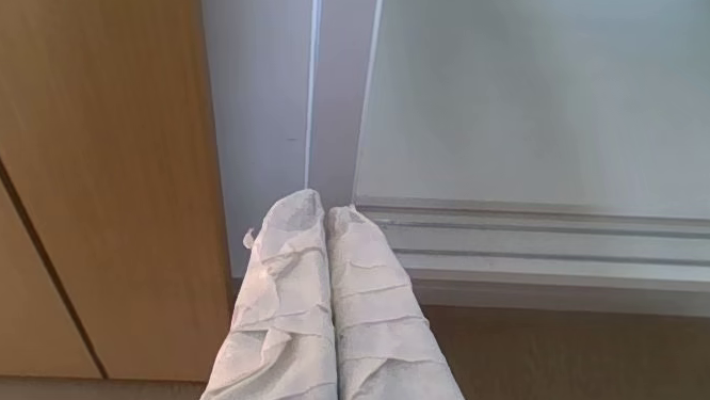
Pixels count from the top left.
[request] Which would the camera see as farther away: the point at (483, 176) or the point at (183, 381)?
[reply] point at (483, 176)
[request] Roughly how much farther back than the point at (118, 19) is the point at (147, 277)? Answer in centimeters.
[reply] 21.3
[request] What's the distance from my viewpoint to the point at (526, 288)? Answer in centimeters.
[reply] 87.3
[request] is the point at (162, 142) further away than 65 cm from cam
[reply] Nope
[request] Tell me how far it is between the point at (118, 19) and the point at (183, 381). Answer in centimeters.
[reply] 52.2
[request] I'm wondering how far the point at (483, 176) is from the point at (147, 277). Answer in centimeters.
[reply] 49.4
[request] Checking: how far is the point at (499, 4) from my camera right now? Answer in centimeters.
[reply] 115.1
[request] Give an estimate of the distance between the point at (526, 288) and the point at (499, 4). Answer in centimeters.
[reply] 49.6
